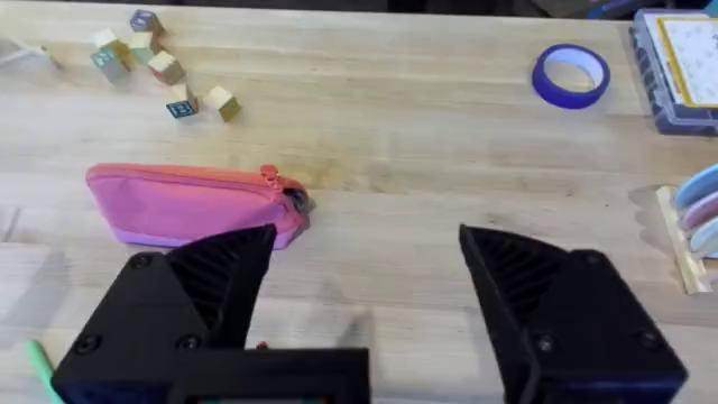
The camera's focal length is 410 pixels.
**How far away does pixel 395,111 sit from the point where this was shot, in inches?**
22.0 inches

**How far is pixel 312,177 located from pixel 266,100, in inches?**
5.6 inches

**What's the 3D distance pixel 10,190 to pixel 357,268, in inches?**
17.7 inches

